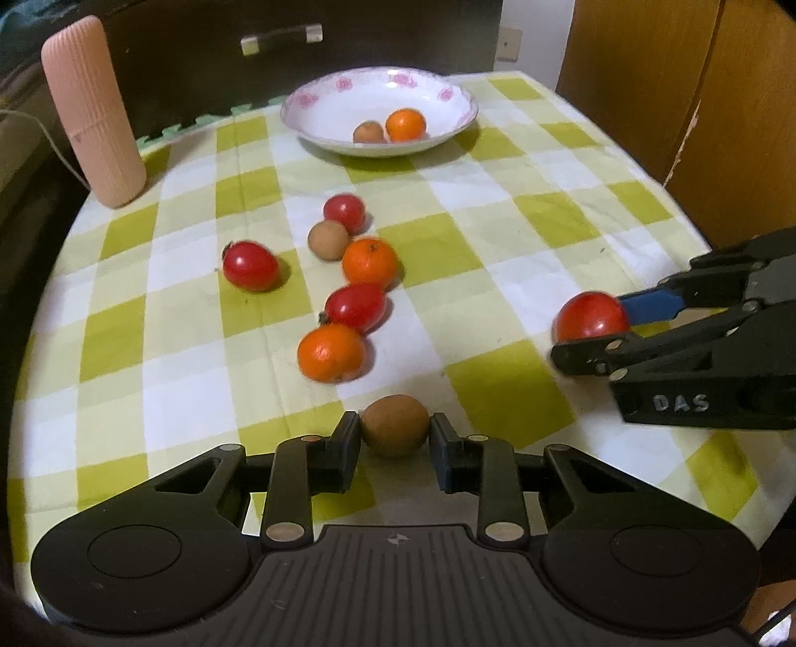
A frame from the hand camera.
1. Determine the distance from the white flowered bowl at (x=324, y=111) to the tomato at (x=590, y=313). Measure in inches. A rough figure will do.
Roughly 12 in.
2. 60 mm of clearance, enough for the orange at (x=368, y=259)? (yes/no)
Yes.
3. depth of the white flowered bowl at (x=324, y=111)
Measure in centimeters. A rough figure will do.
Roughly 32 cm.
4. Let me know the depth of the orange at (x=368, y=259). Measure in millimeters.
Roughly 202 mm.
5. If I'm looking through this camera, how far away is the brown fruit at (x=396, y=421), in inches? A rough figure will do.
Roughly 6 in.
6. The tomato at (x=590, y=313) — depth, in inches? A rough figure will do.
Roughly 7 in.
